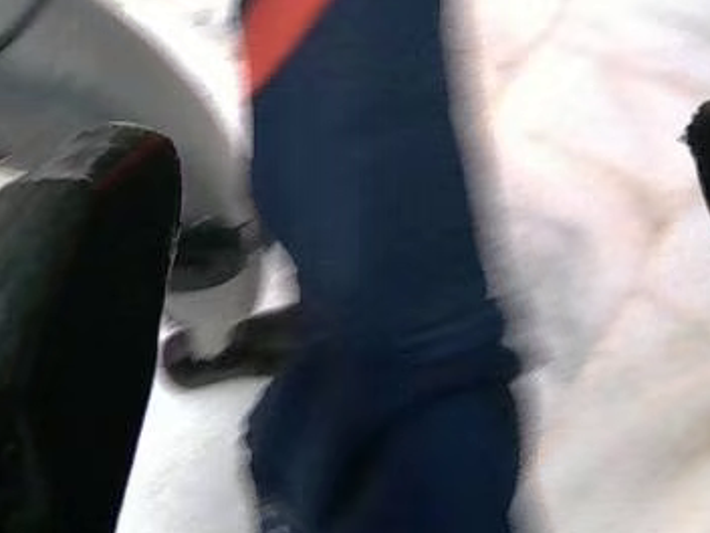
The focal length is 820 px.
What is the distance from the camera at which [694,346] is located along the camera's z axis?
82.2 centimetres

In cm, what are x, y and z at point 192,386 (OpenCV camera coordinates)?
(-15.6, 11.5, 81.5)

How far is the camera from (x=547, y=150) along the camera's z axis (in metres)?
0.91

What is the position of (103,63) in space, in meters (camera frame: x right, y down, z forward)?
(-0.112, -0.092, 0.362)

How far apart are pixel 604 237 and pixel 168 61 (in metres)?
0.60

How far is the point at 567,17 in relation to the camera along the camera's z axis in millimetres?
971

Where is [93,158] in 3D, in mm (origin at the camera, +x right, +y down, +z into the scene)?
(-26, -11, 81)

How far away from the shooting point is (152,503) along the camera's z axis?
0.79 meters

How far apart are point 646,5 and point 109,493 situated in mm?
1027

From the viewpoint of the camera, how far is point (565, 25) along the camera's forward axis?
968 millimetres

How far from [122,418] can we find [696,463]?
0.81 m

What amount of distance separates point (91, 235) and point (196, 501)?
0.76 metres

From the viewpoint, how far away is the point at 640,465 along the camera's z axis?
79.5 cm

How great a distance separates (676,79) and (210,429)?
25.52 inches

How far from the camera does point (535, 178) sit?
35.71 inches

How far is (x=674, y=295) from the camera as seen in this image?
33.08 inches

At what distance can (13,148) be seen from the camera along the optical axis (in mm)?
360
